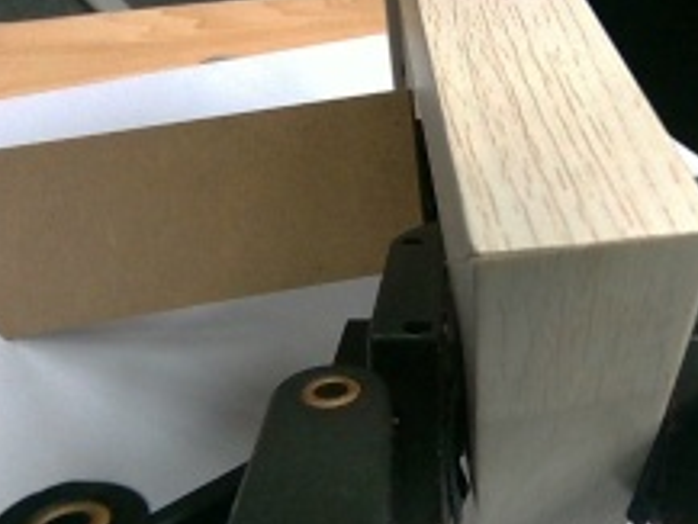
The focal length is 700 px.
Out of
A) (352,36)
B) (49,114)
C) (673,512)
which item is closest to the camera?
(673,512)

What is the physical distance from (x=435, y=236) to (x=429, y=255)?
1.2cm

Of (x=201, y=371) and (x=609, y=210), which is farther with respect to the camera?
(x=201, y=371)

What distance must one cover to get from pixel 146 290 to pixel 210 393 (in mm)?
45

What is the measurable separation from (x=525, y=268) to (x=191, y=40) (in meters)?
0.434

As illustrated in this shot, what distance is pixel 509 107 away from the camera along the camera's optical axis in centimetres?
7.3

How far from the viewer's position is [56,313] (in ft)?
0.808

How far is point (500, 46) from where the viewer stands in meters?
0.083

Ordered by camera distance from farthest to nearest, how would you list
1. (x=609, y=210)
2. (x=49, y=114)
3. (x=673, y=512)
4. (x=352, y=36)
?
(x=352, y=36)
(x=49, y=114)
(x=673, y=512)
(x=609, y=210)

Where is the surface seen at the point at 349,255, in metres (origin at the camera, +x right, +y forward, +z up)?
(0.001, 0.221, 0.002)

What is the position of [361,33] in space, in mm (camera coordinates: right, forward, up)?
(11, 521, 170)

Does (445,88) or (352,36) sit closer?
(445,88)

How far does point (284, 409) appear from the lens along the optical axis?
72mm

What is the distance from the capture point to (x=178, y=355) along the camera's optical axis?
26.4 cm

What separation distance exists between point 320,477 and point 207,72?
37.6cm

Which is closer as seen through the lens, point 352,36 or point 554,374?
point 554,374

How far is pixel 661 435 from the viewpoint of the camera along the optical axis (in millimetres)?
77

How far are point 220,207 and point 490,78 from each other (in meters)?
0.158

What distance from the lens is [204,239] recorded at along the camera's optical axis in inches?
9.04

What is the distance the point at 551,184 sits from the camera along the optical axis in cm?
6.3

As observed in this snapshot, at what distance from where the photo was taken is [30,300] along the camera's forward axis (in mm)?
247

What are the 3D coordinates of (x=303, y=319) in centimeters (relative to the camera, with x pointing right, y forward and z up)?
(-1.7, 29.0, -2.4)

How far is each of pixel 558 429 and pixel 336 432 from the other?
0.025 meters
